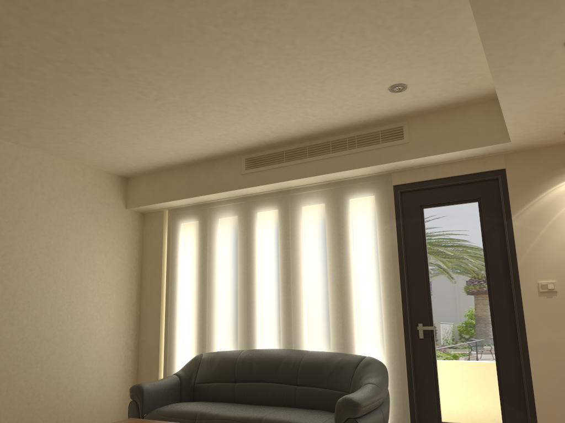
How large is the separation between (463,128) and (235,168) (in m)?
2.40

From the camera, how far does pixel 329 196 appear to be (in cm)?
508

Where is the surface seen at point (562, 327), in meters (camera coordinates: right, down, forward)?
(2.23, 0.92, 3.89)

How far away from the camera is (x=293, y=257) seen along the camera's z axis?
5.16m

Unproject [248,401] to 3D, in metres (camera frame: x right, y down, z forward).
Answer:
(-0.32, 1.80, 4.61)

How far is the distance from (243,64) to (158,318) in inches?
142

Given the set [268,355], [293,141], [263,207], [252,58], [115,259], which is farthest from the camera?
[115,259]

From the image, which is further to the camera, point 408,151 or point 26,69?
point 408,151

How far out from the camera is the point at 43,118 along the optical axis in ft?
14.2

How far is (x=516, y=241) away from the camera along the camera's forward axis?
416 centimetres

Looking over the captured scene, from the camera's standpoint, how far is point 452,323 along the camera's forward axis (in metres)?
4.35

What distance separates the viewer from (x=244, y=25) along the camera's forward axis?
3032mm

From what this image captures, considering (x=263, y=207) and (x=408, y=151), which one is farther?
(x=263, y=207)

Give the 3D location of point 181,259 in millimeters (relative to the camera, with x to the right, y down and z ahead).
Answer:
(-1215, 582, 5903)

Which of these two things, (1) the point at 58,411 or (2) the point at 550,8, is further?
(1) the point at 58,411

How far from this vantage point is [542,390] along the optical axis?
388 cm

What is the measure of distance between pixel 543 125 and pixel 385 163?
1330mm

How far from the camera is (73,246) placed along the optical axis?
5.39 metres

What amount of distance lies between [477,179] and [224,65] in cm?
247

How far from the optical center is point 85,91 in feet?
12.6

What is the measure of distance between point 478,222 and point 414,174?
739 mm

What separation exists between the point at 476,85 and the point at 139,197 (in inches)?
159

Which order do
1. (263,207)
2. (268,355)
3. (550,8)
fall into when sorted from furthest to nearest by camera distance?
(263,207) → (268,355) → (550,8)
